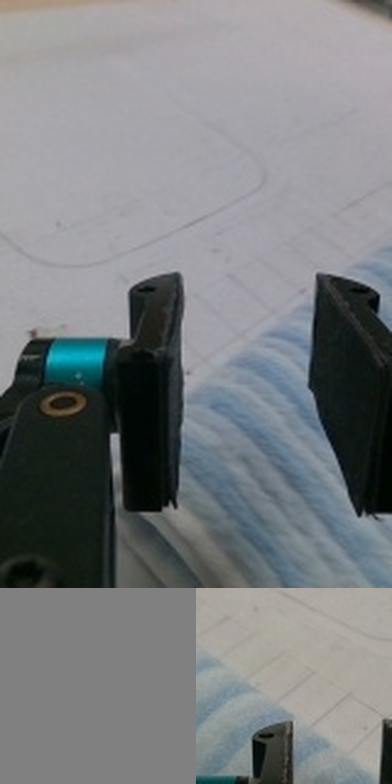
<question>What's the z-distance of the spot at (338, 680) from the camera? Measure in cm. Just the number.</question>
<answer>19.1</answer>
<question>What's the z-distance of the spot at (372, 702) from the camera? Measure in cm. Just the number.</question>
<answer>18.2</answer>
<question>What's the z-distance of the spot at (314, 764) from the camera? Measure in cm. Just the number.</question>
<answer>14.7</answer>
